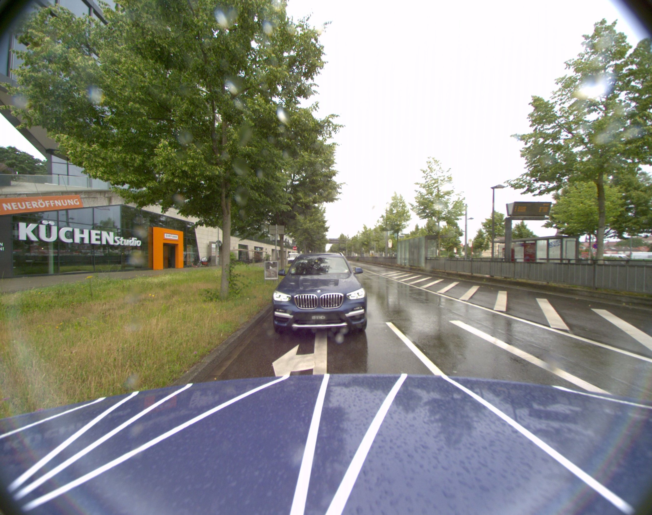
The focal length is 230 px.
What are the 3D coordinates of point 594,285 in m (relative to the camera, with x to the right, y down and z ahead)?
(8.07, 0.76, 6.91)

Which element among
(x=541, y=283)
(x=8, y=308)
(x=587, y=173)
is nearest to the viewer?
(x=8, y=308)

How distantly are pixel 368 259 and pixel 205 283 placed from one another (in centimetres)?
3450

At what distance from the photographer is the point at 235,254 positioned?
123ft

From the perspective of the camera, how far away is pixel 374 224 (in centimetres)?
3708

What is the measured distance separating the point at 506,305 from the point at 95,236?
2380 centimetres

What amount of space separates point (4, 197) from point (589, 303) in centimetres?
2516

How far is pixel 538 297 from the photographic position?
794cm

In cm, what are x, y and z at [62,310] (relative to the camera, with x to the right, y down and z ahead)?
(-667, 127, 576)

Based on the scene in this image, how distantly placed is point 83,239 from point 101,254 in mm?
33074

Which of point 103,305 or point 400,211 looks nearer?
point 103,305

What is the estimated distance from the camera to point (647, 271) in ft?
19.1

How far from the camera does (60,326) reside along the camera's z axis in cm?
469

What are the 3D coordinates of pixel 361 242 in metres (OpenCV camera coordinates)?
(7.02, -3.60, 46.62)

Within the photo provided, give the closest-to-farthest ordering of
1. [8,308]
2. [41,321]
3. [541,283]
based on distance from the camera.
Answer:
[41,321], [8,308], [541,283]

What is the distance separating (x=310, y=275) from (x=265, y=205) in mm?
3831

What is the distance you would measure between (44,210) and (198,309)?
1542 centimetres

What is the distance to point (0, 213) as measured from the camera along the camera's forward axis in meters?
11.6

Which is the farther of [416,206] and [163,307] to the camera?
[416,206]

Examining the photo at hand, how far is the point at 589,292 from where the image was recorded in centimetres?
721

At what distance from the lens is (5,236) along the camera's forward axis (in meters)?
11.8

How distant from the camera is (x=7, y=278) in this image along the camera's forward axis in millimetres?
11905
